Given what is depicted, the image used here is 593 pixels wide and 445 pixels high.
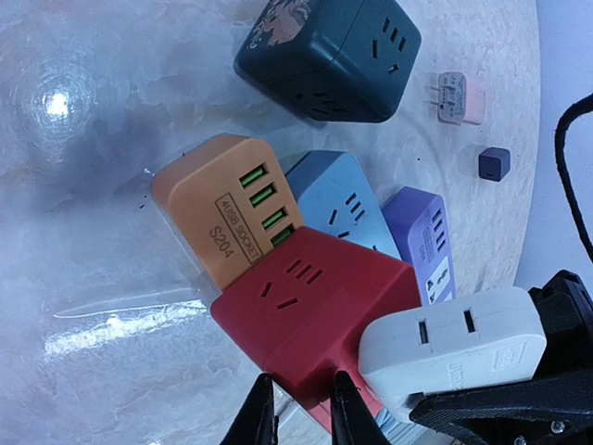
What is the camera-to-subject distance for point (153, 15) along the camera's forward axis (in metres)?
0.11

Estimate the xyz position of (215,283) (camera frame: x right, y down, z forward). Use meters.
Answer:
(-0.033, 0.024, 0.128)

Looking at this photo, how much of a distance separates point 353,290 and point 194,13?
135mm

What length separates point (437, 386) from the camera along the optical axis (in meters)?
0.09

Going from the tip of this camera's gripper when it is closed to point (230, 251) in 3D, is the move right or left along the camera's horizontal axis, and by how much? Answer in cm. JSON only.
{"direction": "left", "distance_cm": 2.8}

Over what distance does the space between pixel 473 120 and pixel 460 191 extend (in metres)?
0.09

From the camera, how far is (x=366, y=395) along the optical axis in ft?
0.34

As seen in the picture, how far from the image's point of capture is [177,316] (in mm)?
156

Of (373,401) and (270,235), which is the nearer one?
(373,401)

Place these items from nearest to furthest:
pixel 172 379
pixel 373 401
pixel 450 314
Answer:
1. pixel 450 314
2. pixel 373 401
3. pixel 172 379

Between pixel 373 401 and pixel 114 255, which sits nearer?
pixel 373 401

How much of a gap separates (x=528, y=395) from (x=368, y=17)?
0.15 m

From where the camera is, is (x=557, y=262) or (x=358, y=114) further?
(x=557, y=262)

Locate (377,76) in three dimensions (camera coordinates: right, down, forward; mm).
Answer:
(32, -58, 118)

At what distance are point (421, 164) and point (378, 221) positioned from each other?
0.305 feet

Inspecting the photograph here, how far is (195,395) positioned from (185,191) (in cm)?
13.5

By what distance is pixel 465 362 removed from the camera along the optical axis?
77 millimetres

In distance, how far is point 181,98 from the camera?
0.13m

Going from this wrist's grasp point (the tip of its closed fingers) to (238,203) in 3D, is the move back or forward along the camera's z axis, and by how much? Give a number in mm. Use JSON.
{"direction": "forward", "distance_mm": 30}

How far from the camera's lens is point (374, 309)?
9.9cm

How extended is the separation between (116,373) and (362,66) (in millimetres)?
185

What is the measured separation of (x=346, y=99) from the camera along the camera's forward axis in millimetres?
126

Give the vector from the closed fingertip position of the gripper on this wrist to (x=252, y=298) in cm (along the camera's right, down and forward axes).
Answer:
(-1.8, -2.2, 2.5)

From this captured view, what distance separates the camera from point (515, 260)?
0.54 meters

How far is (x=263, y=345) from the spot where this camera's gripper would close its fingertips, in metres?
0.02

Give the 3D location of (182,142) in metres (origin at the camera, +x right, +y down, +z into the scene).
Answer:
(-0.051, -0.036, 0.137)

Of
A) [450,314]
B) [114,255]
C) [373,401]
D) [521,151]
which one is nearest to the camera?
[450,314]
